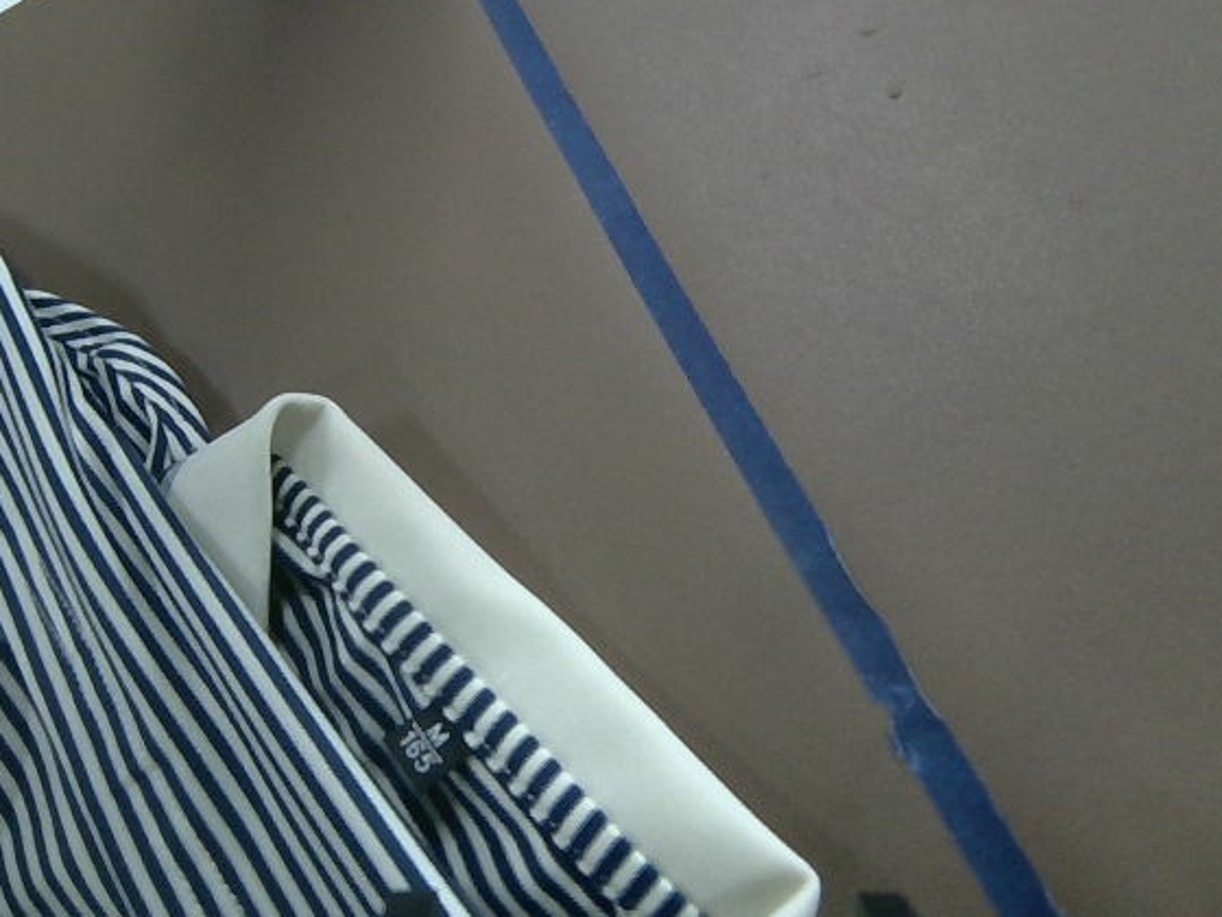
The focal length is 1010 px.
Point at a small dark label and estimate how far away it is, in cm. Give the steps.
Location: (422, 743)
Endpoints: (400, 765), (455, 728)
Apparent span = sqrt((455 - 400)^2 + (765 - 728)^2) = 66 px
Actual span: about 1.4 cm
Distance = focal length * actual span / apparent span = 1010 * 1.4 / 66 = 21.4 cm
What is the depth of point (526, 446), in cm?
24.5
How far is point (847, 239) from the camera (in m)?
0.241
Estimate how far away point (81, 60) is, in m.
0.348
